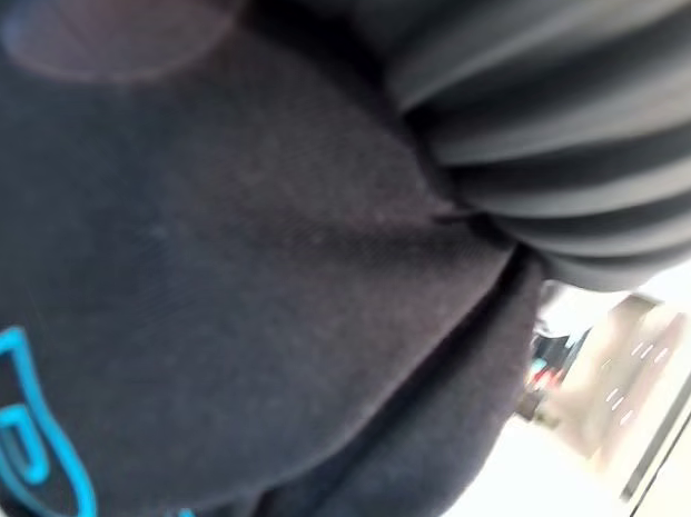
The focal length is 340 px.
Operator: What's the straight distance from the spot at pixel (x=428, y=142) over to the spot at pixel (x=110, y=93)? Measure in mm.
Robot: 56mm
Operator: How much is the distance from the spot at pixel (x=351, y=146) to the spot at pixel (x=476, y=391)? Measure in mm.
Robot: 58mm
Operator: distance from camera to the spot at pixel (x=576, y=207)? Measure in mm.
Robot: 63mm
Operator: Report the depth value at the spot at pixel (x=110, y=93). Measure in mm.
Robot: 58mm
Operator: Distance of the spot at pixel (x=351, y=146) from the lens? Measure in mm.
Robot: 65mm
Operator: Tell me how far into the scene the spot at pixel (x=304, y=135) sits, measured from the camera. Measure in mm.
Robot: 63mm
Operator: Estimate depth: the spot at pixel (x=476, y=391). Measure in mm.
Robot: 72mm
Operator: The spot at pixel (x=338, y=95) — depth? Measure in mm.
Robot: 63mm
